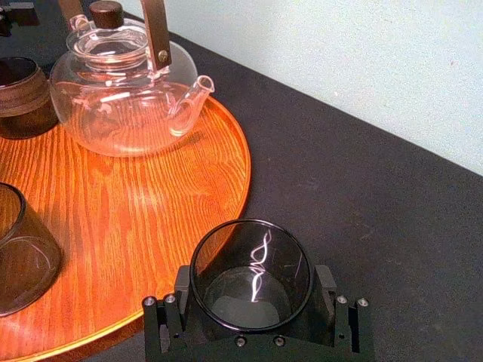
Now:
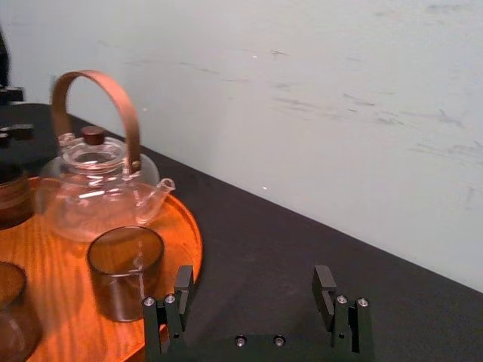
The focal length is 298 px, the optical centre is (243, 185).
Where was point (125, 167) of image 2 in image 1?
[150, 60]
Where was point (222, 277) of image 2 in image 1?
[274, 208]
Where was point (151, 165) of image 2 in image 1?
[186, 59]
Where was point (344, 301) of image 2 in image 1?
on the gripper
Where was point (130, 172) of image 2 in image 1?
[156, 67]
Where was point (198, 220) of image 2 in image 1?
[247, 133]
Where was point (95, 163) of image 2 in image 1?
[113, 54]
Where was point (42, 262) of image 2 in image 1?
[68, 178]
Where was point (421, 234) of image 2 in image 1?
out of view
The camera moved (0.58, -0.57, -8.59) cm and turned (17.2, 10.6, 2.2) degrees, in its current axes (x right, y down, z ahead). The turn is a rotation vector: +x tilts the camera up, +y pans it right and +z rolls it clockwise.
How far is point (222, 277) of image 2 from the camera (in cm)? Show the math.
Match in image 1: (274, 208)
Lens distortion: small
Corrected for the turn = (274, 208) rotated by (-17.2, -10.6, -2.2) degrees = (221, 303)
Disparity in y = 303 - 277 = 26 px
Pixels from centre = 303 - 185 = 118 px
Depth = (focal length * move down - pixels from centre * move ahead) / disparity = (298 * (-0.57) - 118 * (-8.59)) / 26 = (-169.86 - (-1013.62)) / 26 = 843.76 / 26 = 32.5 cm
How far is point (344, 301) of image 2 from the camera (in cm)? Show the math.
Match in image 1: it moves with the camera, so can't triangulate
Depth ≈ 15.1 cm
